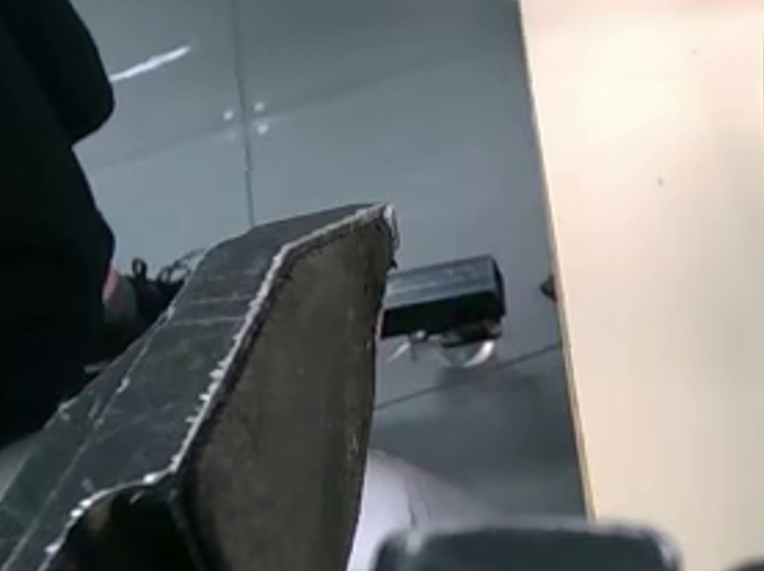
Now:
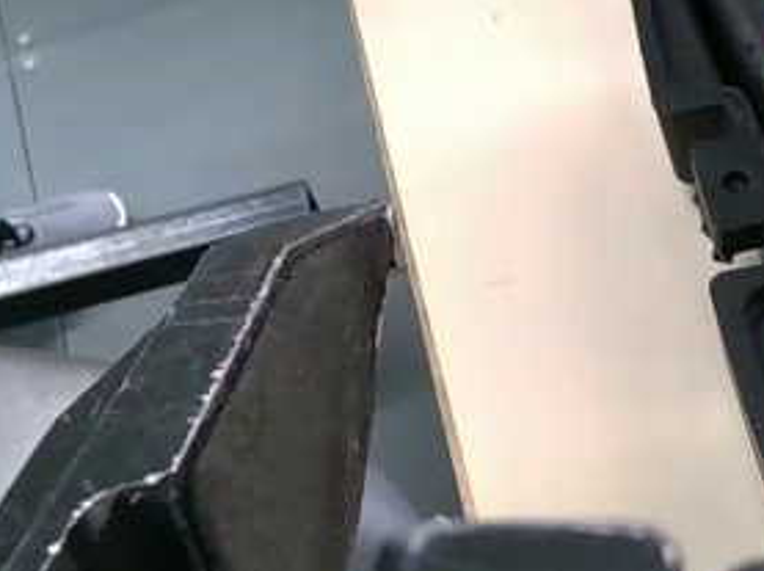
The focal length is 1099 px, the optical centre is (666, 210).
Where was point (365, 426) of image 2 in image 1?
on the gripper
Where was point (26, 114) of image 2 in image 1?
[256, 176]
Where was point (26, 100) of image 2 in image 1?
[257, 162]
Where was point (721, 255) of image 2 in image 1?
out of view
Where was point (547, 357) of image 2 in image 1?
[680, 494]
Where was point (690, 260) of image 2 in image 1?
out of view
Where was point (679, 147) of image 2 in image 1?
out of view
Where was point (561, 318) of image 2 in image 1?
[694, 461]
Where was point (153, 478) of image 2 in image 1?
on the gripper
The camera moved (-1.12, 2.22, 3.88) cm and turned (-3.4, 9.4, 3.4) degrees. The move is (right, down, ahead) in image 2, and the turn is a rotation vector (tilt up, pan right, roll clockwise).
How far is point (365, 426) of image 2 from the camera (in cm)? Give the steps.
In image 1: it moves with the camera, so can't triangulate
Depth ≈ 9.0 cm
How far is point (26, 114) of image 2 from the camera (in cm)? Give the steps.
In image 1: (256, 176)
Lens distortion: too large to triangulate
Depth ≈ 111.1 cm
